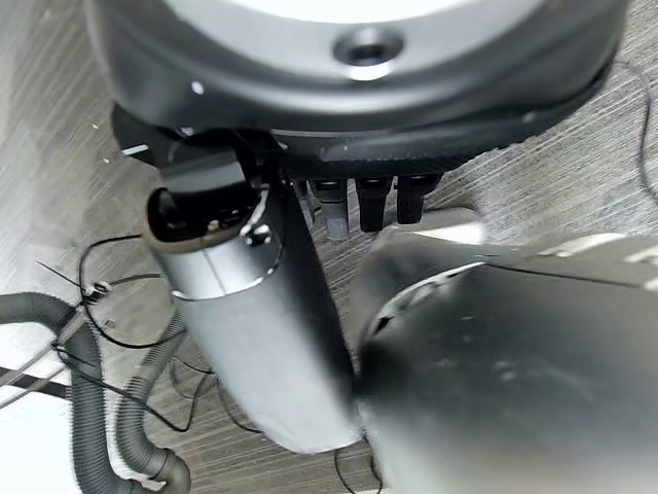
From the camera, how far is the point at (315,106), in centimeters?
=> About 5.0 centimeters.
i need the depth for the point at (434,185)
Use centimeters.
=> About 12.4 centimeters.
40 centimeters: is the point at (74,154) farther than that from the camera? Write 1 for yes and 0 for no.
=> 1
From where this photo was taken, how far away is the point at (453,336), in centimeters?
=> About 11.6 centimeters.
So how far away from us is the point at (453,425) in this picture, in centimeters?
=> About 9.5 centimeters.
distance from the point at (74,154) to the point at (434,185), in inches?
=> About 45.9 inches.
